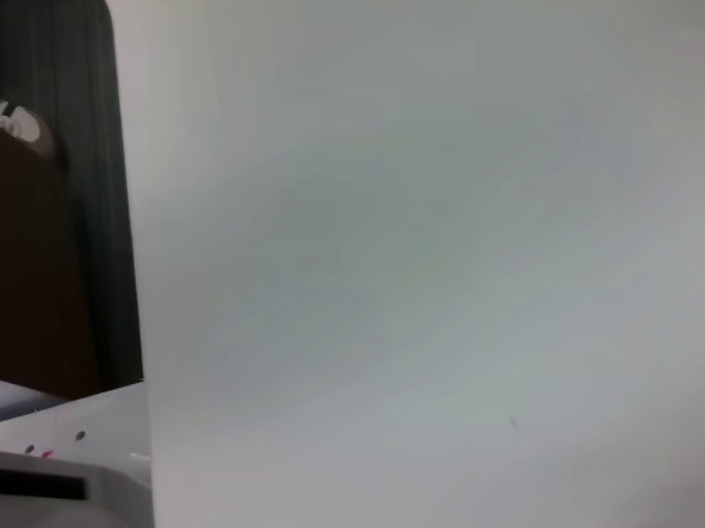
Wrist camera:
Which is the closer of the two, the surface at (613, 320) or the surface at (316, 76)?
surface at (613, 320)
Okay, the surface at (687, 414) versus the surface at (459, 179): which one's closer to the camera?
surface at (687, 414)
Compute the depth of the surface at (44, 394) in camera coordinates. Answer in centimetres. Just the number.
98.5
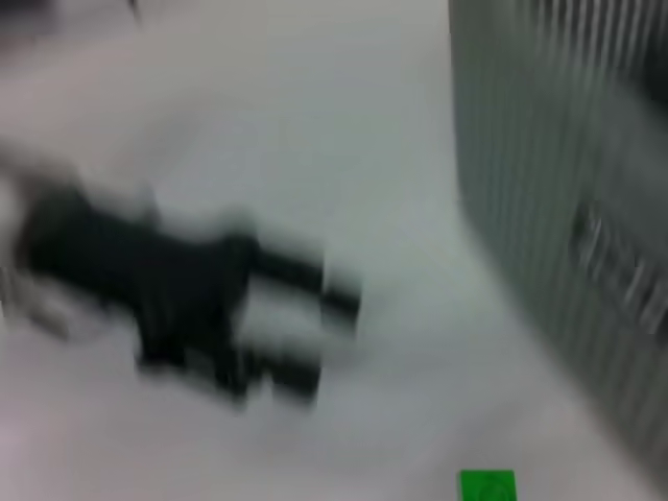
Which is the closer of the two, the surface at (377, 350) or the surface at (599, 424)?
surface at (599, 424)
Okay, the surface at (272, 389) versus the surface at (283, 96): which one's closer to the camera?
surface at (272, 389)
Compute the depth of the surface at (375, 126) in camera coordinates. Answer in centimetres. Just the number.
50.7
